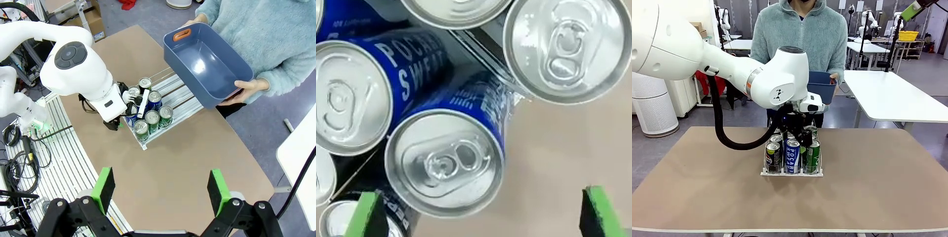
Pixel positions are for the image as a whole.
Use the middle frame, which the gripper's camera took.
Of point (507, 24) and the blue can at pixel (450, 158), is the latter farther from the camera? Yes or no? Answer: Yes.
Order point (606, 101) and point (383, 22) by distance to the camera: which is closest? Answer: Point (383, 22).
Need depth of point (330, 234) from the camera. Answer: 198 millimetres.
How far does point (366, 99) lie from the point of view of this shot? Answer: 152 millimetres.
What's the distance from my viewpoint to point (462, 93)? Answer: 189 millimetres.
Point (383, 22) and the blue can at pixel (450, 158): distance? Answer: 89 millimetres.
